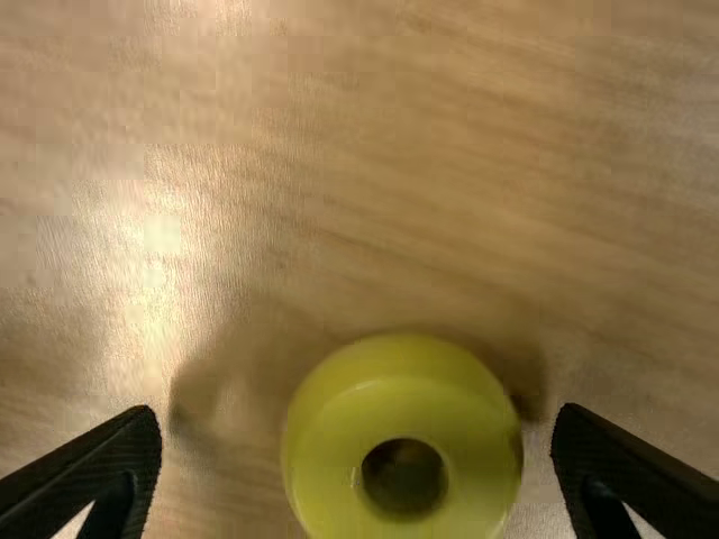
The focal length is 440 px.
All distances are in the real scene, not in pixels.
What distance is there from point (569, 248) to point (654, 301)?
0.075 ft

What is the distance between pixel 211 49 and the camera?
87 millimetres

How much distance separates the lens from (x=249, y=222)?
9.4 centimetres

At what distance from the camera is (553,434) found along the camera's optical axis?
9.4 cm

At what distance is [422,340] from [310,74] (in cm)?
5.8

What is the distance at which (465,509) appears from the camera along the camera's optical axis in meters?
0.08

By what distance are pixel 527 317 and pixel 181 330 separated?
0.08m

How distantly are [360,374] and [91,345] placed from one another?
0.06 meters

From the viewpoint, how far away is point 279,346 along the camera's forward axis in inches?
3.87

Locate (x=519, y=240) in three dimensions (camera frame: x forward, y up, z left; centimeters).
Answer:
(9.3, 0.7, -3.6)

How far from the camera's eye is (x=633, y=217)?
92 mm

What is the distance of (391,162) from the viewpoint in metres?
0.09

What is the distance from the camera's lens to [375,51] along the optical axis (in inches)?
3.42

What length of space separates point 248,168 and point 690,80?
3.59 inches

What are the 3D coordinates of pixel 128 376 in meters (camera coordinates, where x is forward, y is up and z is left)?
(0.101, -0.024, 0.052)

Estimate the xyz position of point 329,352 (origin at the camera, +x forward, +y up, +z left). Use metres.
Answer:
(0.098, -0.018, 0.005)

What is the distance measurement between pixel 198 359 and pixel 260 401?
0.02m

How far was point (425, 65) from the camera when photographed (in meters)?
0.09
